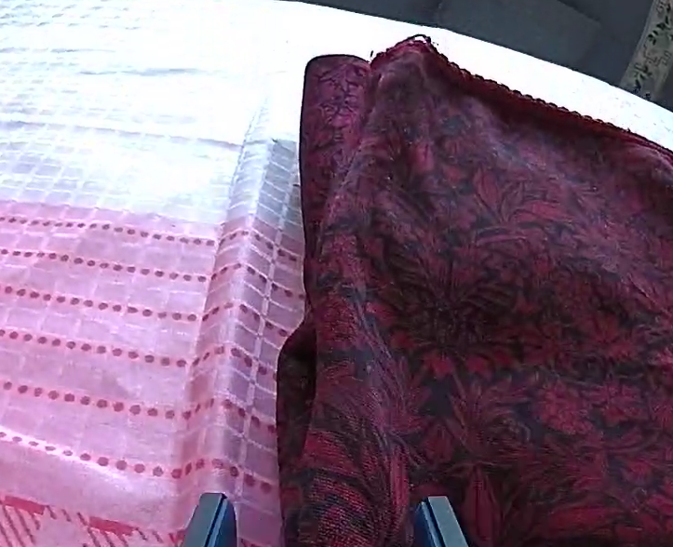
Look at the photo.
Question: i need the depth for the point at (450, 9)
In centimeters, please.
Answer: 113.6cm

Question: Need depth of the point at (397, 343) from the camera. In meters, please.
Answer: 0.155m

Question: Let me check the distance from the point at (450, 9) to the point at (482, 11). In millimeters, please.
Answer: 71mm

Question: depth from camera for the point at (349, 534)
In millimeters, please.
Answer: 111mm

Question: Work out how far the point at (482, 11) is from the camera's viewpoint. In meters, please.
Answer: 1.108m

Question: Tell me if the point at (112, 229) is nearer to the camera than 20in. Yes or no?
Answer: yes

